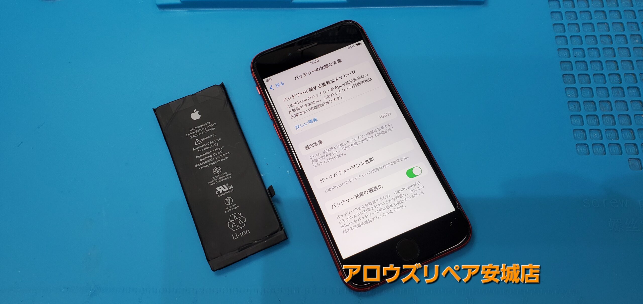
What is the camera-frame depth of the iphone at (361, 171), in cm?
21.9
